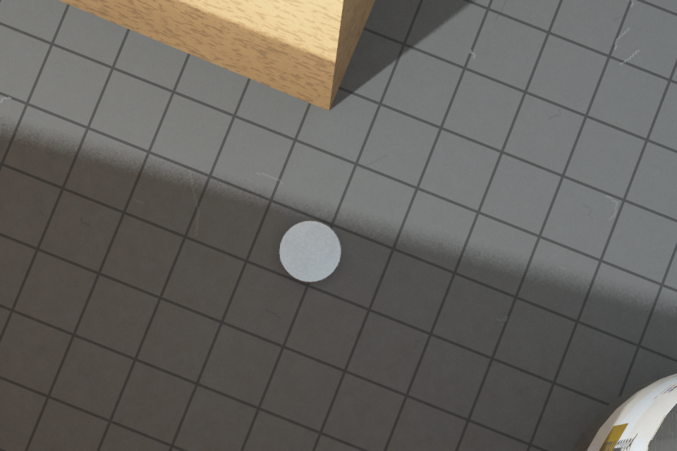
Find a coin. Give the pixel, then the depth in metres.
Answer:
[309,251], 0.711 metres

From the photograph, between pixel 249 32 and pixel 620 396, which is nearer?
pixel 249 32

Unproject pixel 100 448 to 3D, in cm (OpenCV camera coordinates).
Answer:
(-7.3, 6.8, 70.4)

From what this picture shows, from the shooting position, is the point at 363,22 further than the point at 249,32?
Yes

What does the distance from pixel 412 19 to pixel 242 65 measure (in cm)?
5.8

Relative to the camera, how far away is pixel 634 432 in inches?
23.27

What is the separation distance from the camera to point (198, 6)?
2.095 feet

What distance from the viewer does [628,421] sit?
0.62 metres

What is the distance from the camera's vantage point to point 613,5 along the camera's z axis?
28.51 inches

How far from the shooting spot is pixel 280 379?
70.8cm

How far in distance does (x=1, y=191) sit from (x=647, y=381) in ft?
0.68

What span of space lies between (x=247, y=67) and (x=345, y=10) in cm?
12.1

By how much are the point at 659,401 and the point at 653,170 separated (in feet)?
0.48

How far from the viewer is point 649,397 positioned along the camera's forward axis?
61.9 centimetres

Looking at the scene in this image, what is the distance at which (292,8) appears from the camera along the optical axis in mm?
590

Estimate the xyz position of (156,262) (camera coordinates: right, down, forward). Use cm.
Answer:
(-5.6, 1.1, 71.1)

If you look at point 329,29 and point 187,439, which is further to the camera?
point 187,439

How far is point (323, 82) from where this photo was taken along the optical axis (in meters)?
0.68
